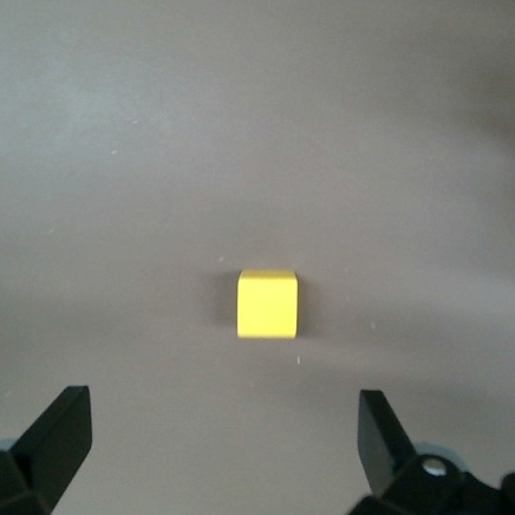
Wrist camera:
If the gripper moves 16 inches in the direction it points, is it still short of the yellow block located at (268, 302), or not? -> no
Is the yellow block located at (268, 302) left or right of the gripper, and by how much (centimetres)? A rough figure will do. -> 2 right
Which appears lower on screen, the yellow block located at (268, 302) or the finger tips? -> the finger tips
